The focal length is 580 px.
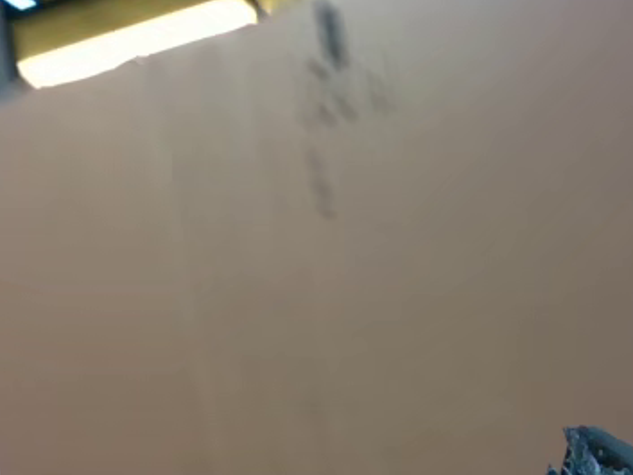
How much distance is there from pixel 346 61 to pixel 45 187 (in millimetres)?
433

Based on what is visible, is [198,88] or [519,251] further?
[198,88]

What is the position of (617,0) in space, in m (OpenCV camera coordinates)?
(0.302, -0.238, 0.604)

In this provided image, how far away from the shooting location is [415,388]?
661mm

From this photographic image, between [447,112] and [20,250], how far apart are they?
58.7 centimetres

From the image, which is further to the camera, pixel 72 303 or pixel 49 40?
pixel 49 40

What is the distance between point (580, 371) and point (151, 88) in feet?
1.951

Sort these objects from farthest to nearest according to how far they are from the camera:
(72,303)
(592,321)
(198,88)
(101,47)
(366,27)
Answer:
(101,47), (72,303), (198,88), (366,27), (592,321)

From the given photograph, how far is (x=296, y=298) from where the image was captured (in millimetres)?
691

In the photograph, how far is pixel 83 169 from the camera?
2.471 ft

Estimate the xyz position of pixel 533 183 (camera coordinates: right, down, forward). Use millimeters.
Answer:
(228, -57, 629)

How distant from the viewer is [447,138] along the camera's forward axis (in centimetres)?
64.8

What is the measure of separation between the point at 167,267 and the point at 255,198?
0.479ft

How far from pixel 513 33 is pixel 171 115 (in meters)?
0.407

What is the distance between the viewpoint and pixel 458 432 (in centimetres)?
65.1

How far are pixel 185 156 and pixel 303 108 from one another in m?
0.161

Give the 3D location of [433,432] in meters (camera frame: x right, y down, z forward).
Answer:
(0.129, 0.219, 0.658)

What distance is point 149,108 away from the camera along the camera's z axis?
730 millimetres

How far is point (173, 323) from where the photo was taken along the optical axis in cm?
72.8

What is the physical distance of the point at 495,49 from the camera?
63.3 centimetres

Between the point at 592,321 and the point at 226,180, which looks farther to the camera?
the point at 226,180

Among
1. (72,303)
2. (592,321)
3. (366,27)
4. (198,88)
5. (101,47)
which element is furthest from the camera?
(101,47)

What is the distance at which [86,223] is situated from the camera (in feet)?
2.472
